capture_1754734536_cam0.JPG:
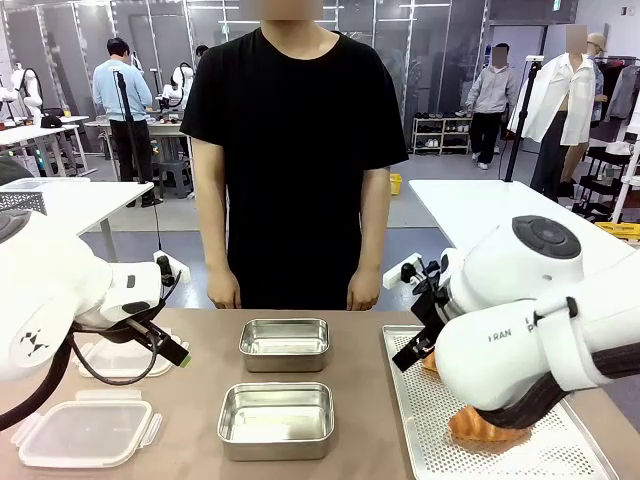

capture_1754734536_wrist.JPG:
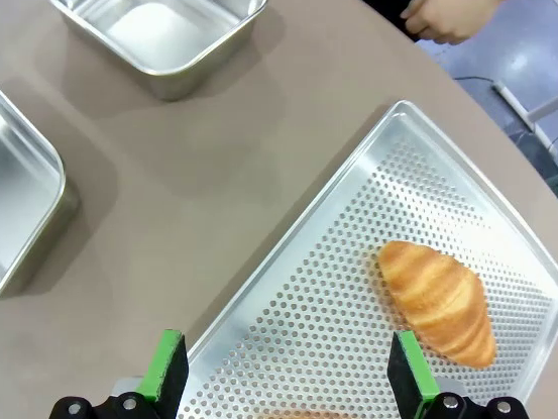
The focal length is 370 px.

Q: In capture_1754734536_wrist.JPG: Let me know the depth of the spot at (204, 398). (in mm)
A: 247 millimetres
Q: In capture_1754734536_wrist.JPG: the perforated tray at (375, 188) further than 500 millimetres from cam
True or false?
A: False
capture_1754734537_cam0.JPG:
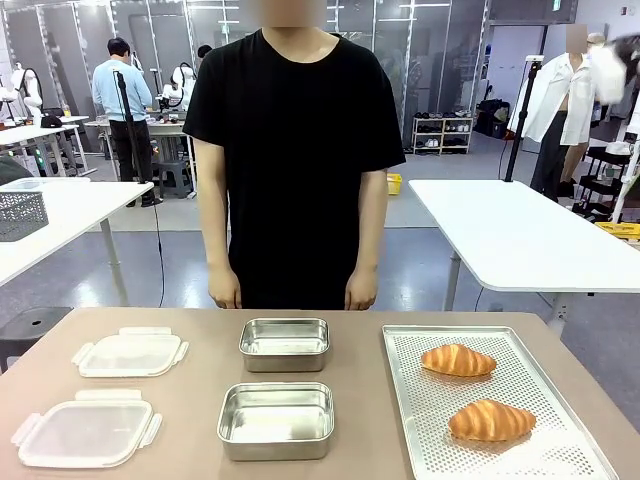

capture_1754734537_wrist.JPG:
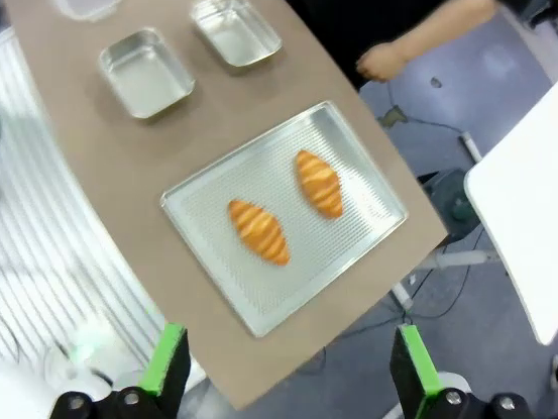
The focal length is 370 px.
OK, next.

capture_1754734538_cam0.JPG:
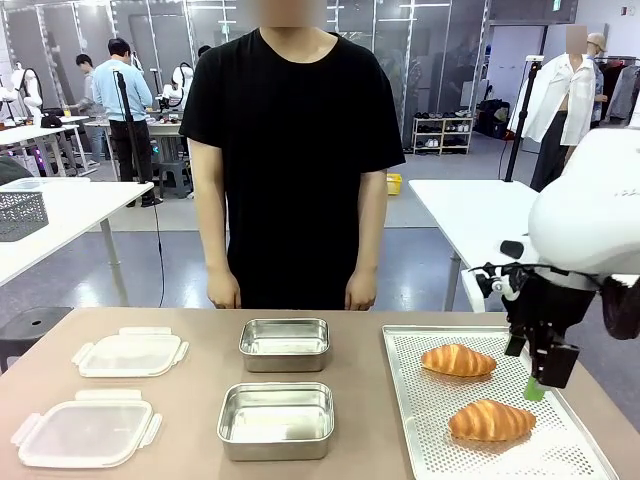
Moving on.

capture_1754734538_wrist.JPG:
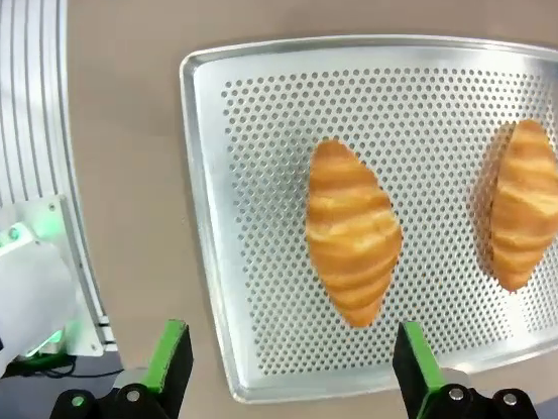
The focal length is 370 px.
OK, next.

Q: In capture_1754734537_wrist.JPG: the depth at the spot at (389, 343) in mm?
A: 1663 millimetres
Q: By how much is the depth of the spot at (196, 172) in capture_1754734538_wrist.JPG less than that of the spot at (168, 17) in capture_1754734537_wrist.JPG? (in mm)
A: 431 millimetres
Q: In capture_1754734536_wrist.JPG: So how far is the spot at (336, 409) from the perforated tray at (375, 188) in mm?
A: 188 millimetres
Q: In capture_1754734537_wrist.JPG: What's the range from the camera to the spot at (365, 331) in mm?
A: 1642 millimetres
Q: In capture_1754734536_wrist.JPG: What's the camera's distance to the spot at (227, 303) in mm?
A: 266 millimetres
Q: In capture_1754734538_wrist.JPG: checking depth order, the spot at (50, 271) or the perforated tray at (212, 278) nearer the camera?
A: The perforated tray at (212, 278)
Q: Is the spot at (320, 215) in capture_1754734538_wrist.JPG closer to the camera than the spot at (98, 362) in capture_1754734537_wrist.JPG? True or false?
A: True
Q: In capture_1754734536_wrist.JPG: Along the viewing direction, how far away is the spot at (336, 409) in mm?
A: 261 millimetres
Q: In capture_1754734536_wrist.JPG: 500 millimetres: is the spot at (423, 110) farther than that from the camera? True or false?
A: False
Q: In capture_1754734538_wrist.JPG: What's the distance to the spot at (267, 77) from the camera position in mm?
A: 265 millimetres
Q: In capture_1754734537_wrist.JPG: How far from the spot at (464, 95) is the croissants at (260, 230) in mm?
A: 2118 millimetres
